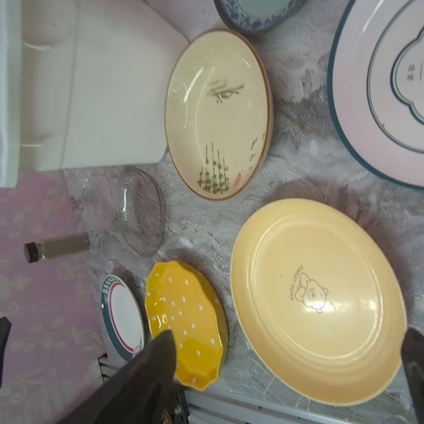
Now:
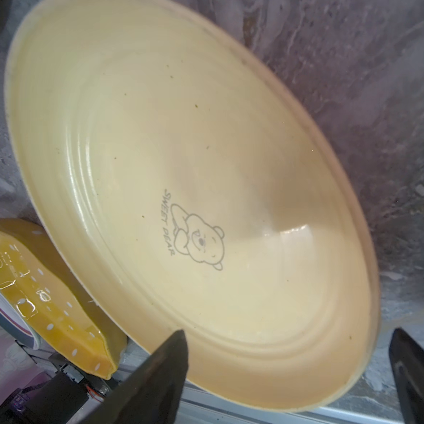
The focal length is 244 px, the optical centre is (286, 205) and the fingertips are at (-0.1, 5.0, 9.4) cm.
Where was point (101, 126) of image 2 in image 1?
[281, 233]
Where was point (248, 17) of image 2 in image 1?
[359, 210]
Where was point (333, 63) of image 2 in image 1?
[391, 233]
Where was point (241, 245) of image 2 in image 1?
[336, 301]
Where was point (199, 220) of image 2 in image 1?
[315, 283]
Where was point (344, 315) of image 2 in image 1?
[390, 343]
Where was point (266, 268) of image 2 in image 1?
[348, 314]
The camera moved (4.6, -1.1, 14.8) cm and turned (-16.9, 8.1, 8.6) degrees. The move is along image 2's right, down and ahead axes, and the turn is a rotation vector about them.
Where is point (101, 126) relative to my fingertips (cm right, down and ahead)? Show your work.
Match in image 1: (281, 233)
Lens distortion: small
Corrected for the turn = (281, 233) rotated by (16.9, -8.1, -8.6) degrees = (245, 164)
Shift in x = 245 - 101 = 144 px
Pixels from centre = 245 - 286 = -41 px
Depth = (focal length * move right - pixels from centre * move ahead) / shift = (244 * 4.6 - (-41) * 14.8) / 144 = (1122.4 - (-606.8)) / 144 = 1729.2 / 144 = 12.0 cm
Right of the camera: about -9.1 cm
Down from the camera: about -3.6 cm
From the fingertips = (right, down, depth) - fingertips = (-9.1, -3.6, 12.0) - (-0.1, 5.0, 9.4) = (-9.0, -8.6, 2.6) cm
Between the fingers? no
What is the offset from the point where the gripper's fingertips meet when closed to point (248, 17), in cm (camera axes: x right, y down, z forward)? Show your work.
Match in image 1: (359, 210)
Lens distortion: small, but non-square pixels can throw off triangulation
Depth: about 8.5 cm
Right of the camera: about -1.4 cm
Down from the camera: about -6.2 cm
From the fingertips = (right, down, depth) - fingertips = (-1.4, -6.2, 8.5) - (-0.1, 5.0, 9.4) = (-1.3, -11.2, -0.9) cm
Between the fingers? no
